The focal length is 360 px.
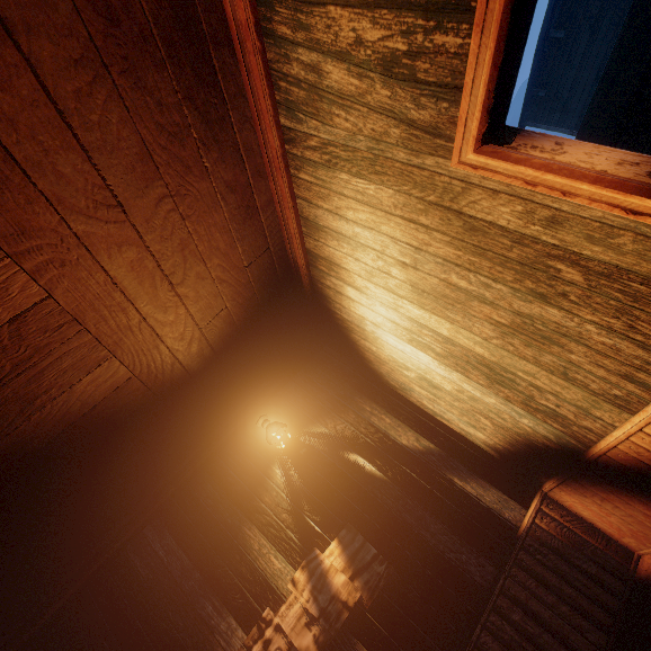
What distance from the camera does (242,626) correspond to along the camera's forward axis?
3241 millimetres

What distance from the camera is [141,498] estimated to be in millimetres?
3868

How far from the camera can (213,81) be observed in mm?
2356

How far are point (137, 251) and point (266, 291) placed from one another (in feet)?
4.73

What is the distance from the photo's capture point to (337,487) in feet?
12.6

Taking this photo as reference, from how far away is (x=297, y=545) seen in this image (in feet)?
11.7

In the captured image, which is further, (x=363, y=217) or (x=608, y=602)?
(x=608, y=602)

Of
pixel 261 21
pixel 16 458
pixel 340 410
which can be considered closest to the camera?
pixel 261 21

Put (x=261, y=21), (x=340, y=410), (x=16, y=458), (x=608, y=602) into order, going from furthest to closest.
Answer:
(x=340, y=410)
(x=608, y=602)
(x=16, y=458)
(x=261, y=21)

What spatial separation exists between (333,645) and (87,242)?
12.0ft

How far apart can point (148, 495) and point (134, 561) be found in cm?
59

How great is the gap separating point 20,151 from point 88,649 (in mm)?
4050

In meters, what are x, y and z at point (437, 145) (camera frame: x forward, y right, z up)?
(1.95, 0.62, 0.99)

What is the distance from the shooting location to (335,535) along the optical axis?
358cm

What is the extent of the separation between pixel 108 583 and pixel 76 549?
0.47 m

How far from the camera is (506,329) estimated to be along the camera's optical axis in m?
2.51

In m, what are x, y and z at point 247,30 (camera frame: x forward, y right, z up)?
(2.19, -0.48, 1.81)

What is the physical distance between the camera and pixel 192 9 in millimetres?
2069

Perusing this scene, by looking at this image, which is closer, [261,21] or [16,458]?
[261,21]

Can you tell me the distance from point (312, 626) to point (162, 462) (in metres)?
2.09

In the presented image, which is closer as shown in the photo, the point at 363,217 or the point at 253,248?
the point at 363,217

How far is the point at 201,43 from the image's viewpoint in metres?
2.19

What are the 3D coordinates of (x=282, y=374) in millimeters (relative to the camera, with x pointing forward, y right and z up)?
(4695, -558, -630)
